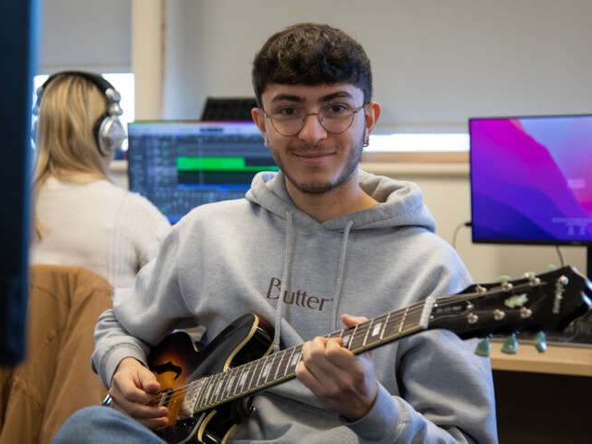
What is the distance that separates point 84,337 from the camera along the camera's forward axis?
5.30 ft

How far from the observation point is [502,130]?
228cm

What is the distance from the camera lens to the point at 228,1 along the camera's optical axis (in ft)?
10.3

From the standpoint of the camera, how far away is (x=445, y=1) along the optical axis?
2.86m

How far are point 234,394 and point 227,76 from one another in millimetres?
2049

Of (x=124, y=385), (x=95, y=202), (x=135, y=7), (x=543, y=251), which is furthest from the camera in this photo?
(x=135, y=7)

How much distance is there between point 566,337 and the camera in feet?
6.45

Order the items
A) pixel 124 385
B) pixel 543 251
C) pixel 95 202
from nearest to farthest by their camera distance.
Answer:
pixel 124 385 → pixel 95 202 → pixel 543 251

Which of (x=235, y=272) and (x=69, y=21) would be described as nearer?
(x=235, y=272)

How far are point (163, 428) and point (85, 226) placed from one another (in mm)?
807

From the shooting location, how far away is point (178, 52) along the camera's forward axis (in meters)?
3.23

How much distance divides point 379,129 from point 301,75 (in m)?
1.62

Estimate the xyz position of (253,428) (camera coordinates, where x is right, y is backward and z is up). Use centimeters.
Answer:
(-6, -133, -30)

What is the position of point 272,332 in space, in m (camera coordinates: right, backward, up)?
(-0.03, -1.35, -0.16)

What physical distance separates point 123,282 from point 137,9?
53.5 inches

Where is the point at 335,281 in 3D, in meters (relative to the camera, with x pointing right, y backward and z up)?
(0.06, -1.38, -0.09)

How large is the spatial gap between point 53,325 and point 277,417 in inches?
20.0

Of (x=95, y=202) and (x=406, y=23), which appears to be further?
(x=406, y=23)

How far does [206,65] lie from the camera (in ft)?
10.5

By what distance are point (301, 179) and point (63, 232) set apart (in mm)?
853

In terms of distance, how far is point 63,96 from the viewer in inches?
90.6

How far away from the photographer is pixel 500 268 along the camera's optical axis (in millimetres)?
2673

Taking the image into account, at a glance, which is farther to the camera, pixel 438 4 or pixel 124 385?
pixel 438 4
